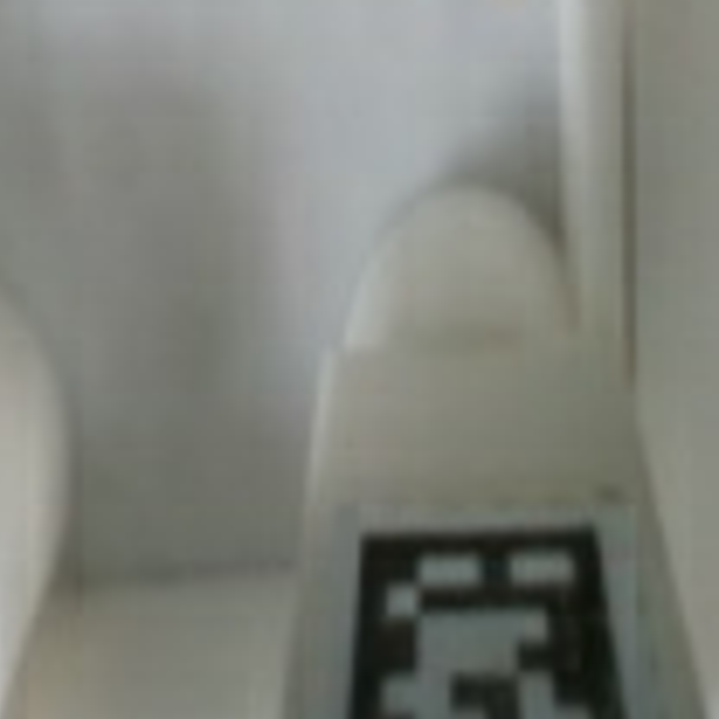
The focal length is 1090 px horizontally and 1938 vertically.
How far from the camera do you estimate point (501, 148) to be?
0.134 meters

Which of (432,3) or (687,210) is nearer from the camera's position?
(687,210)

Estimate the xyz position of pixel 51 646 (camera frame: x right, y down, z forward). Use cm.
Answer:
(-4.0, 2.1, 14.5)

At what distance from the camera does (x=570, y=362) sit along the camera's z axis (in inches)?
4.34

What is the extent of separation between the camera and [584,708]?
8.0 centimetres

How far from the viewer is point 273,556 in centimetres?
14.8

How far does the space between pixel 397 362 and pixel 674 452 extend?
0.030 m

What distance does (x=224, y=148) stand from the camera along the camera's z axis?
0.136 meters

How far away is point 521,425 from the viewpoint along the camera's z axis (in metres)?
0.104

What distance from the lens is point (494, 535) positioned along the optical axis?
0.307ft

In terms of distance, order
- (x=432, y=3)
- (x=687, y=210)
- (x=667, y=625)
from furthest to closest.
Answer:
(x=432, y=3) → (x=687, y=210) → (x=667, y=625)

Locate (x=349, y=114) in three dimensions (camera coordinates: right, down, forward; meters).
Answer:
(-0.001, -0.017, 0.134)

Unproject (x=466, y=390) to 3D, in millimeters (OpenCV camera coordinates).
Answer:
(11, 2, 108)

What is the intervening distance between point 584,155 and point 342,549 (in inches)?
1.44

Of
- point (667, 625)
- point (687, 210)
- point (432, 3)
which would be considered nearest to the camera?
point (667, 625)

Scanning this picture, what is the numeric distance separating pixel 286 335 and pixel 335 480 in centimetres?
4.1

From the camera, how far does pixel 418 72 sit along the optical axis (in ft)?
0.436

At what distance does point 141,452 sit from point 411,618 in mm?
66

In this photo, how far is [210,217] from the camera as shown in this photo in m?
0.138

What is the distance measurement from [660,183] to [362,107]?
1.59 inches

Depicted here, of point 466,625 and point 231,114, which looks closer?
point 466,625

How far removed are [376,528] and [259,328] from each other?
0.159 ft

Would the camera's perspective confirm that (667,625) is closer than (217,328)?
Yes
